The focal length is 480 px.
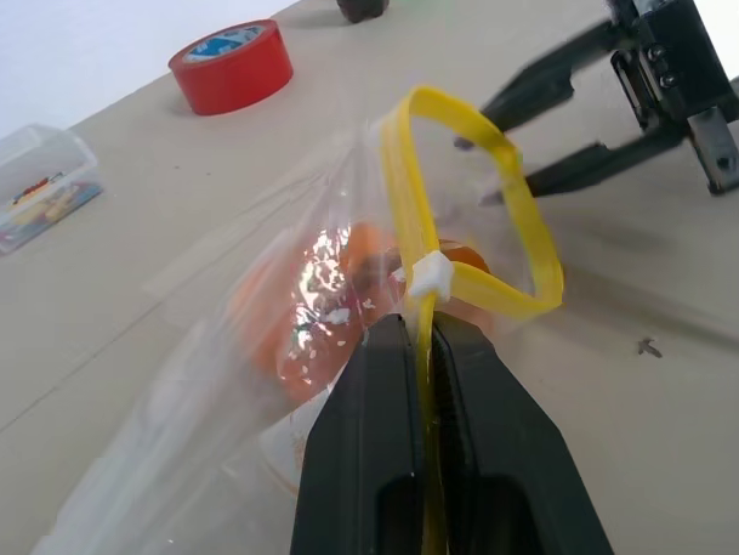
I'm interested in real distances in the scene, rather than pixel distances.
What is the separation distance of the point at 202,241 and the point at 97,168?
21.3cm

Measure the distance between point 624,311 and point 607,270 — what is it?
2.1cm

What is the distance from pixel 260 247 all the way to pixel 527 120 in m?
0.148

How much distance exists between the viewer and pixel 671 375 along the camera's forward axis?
148 millimetres

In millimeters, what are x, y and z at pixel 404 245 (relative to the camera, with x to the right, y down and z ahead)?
(7, -6, 98)

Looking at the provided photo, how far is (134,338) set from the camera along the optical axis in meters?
0.234

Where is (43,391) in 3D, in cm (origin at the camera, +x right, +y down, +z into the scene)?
(-15.4, 5.4, 22.3)

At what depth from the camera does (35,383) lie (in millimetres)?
229

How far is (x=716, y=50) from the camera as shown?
151 mm

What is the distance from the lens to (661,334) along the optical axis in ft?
0.523

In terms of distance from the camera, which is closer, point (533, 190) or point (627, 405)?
point (627, 405)

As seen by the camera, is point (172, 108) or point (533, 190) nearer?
point (533, 190)

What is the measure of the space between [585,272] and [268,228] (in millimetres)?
168

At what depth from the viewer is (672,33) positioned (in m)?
0.155

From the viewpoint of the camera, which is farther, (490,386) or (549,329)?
(549,329)

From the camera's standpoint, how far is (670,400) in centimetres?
14.2

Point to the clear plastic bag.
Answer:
(272, 357)

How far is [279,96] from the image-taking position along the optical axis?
17.34 inches
